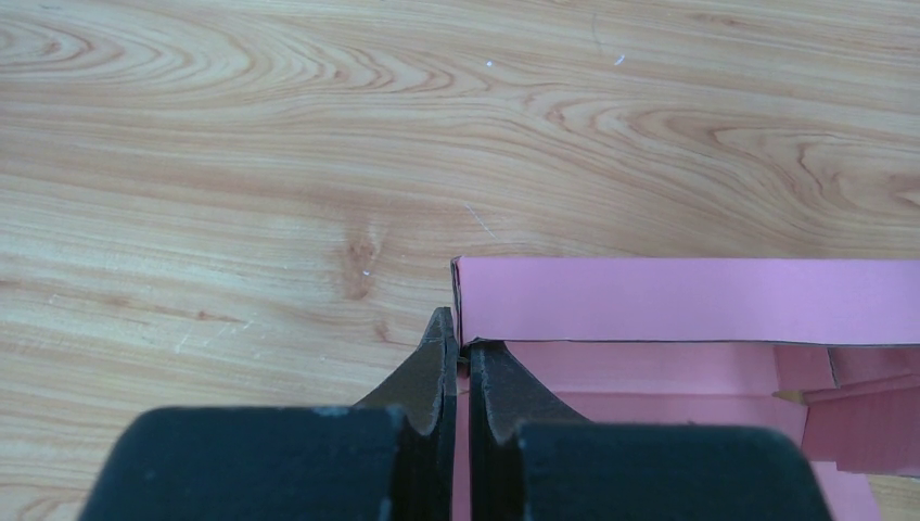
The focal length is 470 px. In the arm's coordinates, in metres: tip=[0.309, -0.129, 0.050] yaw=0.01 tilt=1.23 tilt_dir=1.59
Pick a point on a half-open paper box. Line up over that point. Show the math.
Half-open paper box: at (768, 342)
Spot straight below the gripper: (464, 319)
Offset right in the image ≈ 0.069 m
Offset up in the image ≈ -0.015 m
Image right, in the arm's axes = (cos(yaw), sin(yaw)) = (cos(0.01), sin(0.01)) = (1.000, 0.010)
Image up, in the arm's axes = (-sin(yaw), cos(yaw)) = (-0.010, 1.000)
Move = offset right × image right + offset up × image up = 0.069 × (1.000, 0.010) + (-0.015) × (-0.010, 1.000) = (0.069, -0.014) m
Goal = tip + move = (0.309, -0.129) + (0.069, -0.014) = (0.378, -0.143) m
Length of the move = √(0.069² + (-0.014)²) = 0.070 m
Lined up before moving (within 0.02 m)? 0.070 ≥ 0.02, so no
